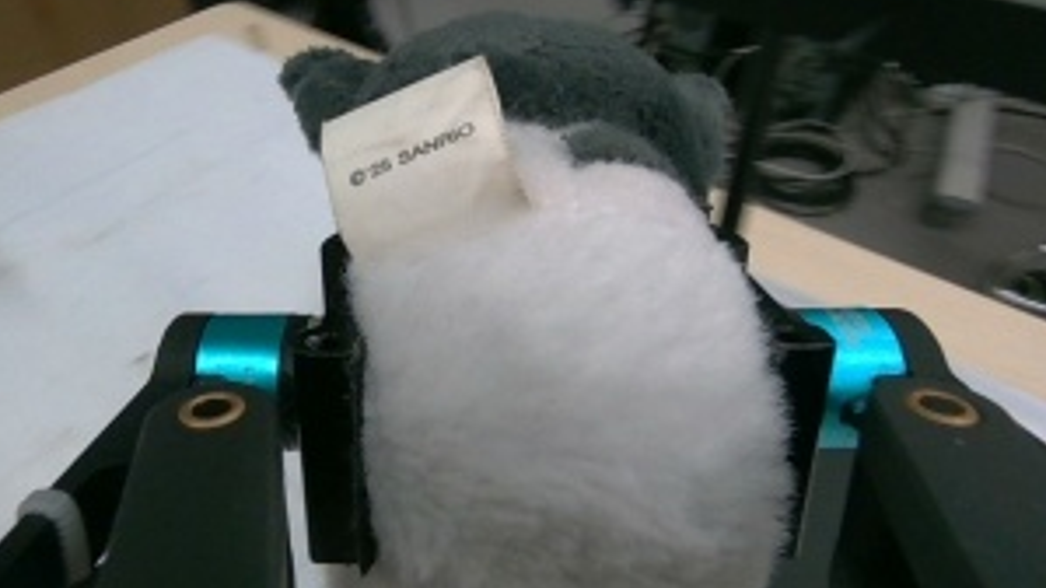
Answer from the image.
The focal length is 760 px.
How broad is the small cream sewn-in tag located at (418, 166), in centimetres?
2 cm.
